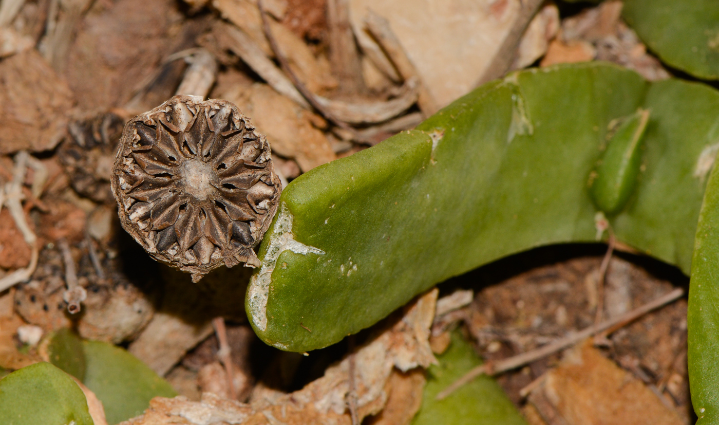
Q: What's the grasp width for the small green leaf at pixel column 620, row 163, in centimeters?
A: 0.5 centimetres
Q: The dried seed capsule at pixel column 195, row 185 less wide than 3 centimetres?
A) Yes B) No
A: A
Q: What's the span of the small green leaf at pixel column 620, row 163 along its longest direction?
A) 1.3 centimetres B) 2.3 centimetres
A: A
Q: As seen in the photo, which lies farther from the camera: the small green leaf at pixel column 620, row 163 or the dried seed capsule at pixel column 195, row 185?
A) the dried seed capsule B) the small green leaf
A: B
